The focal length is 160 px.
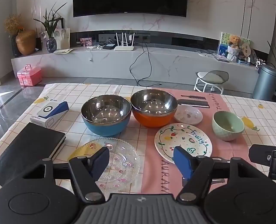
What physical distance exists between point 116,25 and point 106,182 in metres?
1.645

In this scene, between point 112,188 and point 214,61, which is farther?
point 214,61

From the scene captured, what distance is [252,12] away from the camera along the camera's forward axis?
1177 mm

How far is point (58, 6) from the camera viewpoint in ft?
4.615

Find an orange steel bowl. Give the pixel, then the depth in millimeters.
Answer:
(154,108), 435 millimeters

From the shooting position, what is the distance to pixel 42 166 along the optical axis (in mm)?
75

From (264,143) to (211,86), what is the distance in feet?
3.994

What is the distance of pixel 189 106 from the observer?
508 millimetres

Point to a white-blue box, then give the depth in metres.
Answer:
(49, 114), 0.414 metres

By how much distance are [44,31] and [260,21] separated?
260.0 cm

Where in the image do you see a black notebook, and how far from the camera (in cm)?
(26, 151), 30.4 cm

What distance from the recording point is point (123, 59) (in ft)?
4.936

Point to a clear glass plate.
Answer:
(117, 161)

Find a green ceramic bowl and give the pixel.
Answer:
(228, 126)

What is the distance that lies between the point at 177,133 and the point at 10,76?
2.415m

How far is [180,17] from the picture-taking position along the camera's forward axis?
139.7cm

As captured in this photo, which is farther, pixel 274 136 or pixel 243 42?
pixel 243 42

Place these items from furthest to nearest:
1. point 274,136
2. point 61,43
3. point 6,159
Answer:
point 61,43 → point 274,136 → point 6,159

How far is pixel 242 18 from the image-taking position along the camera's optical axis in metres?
1.257

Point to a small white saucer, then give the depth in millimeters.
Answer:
(188,114), 477 millimeters

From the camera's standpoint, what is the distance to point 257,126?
43.2 cm

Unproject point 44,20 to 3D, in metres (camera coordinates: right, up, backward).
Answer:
(-1.155, 1.113, -1.481)

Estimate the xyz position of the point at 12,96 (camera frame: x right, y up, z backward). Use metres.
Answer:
(-1.376, 0.166, -1.373)
